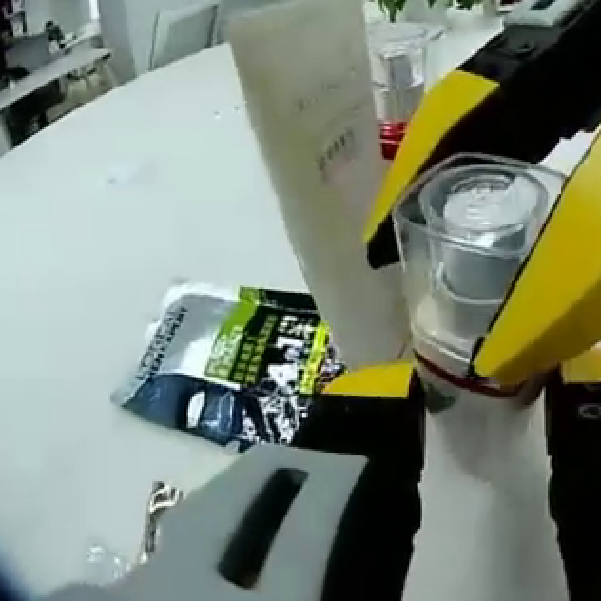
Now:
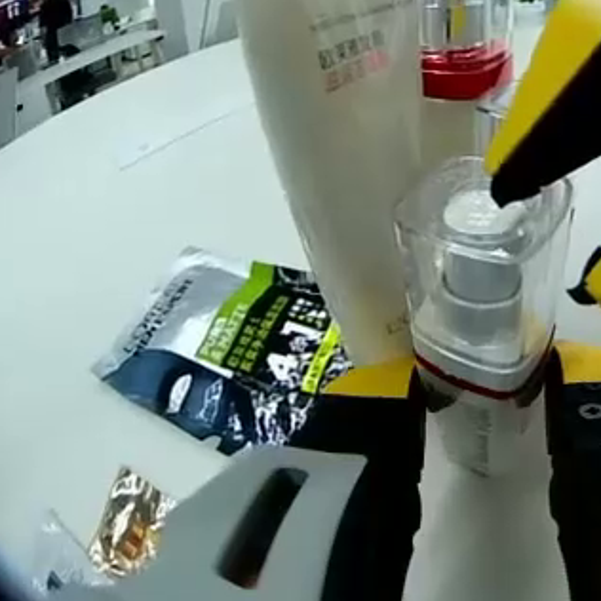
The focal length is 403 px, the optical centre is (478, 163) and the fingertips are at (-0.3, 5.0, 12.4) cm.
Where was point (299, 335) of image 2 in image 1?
[291, 347]
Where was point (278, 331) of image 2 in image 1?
[273, 346]
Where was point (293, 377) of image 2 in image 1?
[292, 383]
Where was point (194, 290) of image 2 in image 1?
[191, 316]
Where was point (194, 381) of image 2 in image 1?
[207, 397]
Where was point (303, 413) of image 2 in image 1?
[304, 413]
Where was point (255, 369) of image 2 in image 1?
[259, 380]
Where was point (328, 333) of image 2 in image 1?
[315, 340]
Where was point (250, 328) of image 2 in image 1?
[247, 345]
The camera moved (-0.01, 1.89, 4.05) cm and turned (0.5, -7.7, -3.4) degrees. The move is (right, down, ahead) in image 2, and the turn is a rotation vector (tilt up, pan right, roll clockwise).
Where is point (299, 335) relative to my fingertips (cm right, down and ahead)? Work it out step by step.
Same point in image 1: (291, 347)
Lens distortion: too large to triangulate
Depth by eye ~ 16.9 cm
Right of the camera ~ -8.7 cm
Down from the camera ~ 8.4 cm
From the fingertips = (right, down, depth) - fingertips = (-8.7, 8.4, 16.9) - (-0.3, 5.0, 12.4) = (-8.4, 3.4, 4.5) cm
Would closing now pinch that exact spot? no
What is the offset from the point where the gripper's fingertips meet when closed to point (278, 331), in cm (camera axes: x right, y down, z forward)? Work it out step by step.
Same point in image 1: (273, 346)
Lens distortion: too large to triangulate
Depth by eye ~ 16.9 cm
Right of the camera ~ -9.9 cm
Down from the camera ~ 8.4 cm
From the fingertips = (right, down, depth) - fingertips = (-9.9, 8.4, 16.9) - (-0.3, 5.0, 12.4) = (-9.6, 3.4, 4.5) cm
Would closing now pinch that exact spot? no
